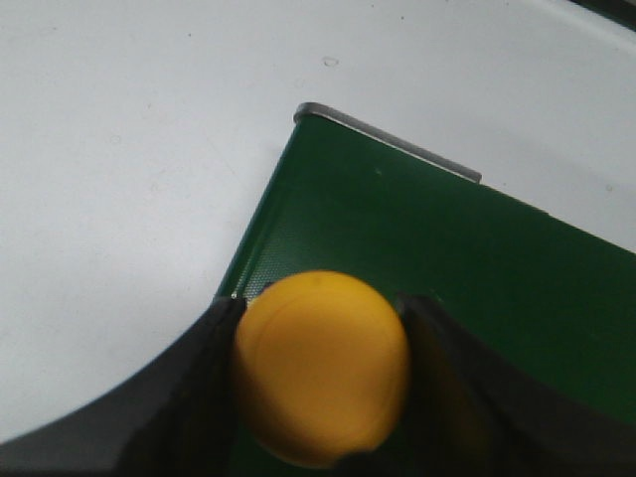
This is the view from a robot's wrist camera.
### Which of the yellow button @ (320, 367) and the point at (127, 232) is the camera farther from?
the point at (127, 232)

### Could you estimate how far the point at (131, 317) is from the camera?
23.6 centimeters

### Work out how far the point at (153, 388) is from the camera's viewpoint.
7.7 centimeters

